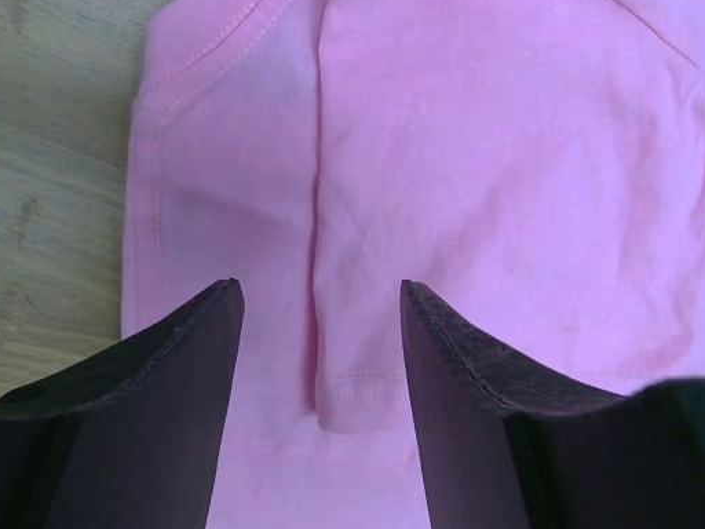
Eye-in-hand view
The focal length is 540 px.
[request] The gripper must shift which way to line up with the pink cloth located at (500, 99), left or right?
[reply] Hmm, right.
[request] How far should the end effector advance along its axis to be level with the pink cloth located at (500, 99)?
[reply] 0.079 m more.
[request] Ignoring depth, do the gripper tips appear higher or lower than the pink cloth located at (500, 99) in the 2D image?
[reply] In the 2D image, the gripper tips appear lower than the pink cloth located at (500, 99).
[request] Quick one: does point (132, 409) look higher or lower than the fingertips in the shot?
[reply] In the shot, point (132, 409) appears lower than the fingertips.
